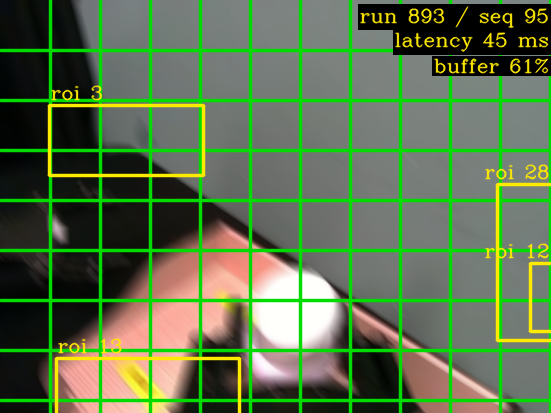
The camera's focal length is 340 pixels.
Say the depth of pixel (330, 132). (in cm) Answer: I'd say 42.0 cm.
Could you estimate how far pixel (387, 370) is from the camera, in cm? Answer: It's 12.3 cm away.
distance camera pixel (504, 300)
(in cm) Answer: It's roughly 34.4 cm from the lens.
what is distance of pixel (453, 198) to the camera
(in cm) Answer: 34.5 cm.
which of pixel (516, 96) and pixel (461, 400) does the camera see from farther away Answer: The farther one is pixel (516, 96).
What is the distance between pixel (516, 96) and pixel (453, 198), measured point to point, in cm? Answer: 10.7 cm
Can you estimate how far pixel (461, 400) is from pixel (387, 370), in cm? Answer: I get 16.1 cm.
